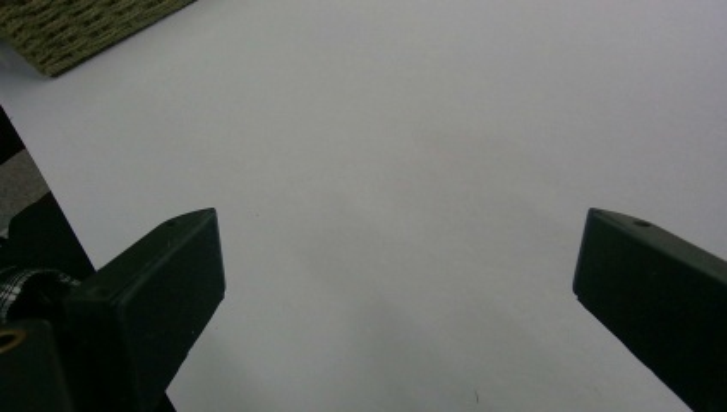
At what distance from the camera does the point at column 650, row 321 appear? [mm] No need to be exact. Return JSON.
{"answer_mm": 73}
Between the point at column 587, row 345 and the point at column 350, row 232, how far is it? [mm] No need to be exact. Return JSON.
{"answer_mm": 124}
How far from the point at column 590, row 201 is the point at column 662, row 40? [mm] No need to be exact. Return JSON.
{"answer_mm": 148}
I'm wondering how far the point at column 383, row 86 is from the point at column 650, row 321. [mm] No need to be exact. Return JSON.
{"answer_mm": 225}
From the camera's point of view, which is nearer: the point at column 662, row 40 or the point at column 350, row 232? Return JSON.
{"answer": "point at column 350, row 232"}
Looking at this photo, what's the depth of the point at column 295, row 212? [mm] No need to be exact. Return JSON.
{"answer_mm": 221}
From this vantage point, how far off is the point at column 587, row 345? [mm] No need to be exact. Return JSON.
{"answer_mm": 162}
